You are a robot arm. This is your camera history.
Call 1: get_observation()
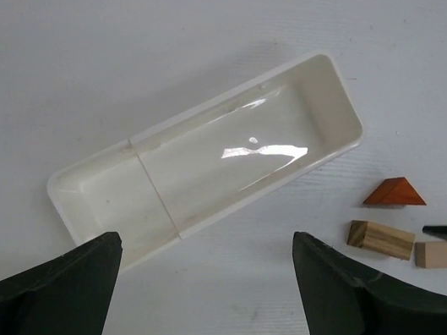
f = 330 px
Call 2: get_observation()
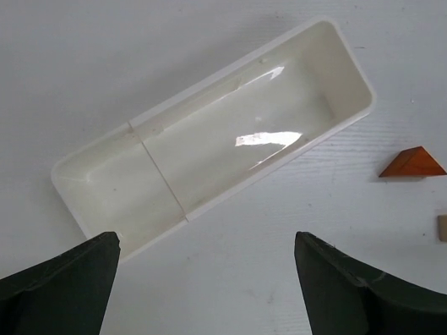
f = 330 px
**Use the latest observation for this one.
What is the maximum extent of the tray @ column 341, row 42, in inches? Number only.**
10.9

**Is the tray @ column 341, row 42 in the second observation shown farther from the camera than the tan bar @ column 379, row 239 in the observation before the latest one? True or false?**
False.

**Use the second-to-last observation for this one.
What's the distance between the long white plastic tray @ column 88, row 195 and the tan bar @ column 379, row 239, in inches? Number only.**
11.9

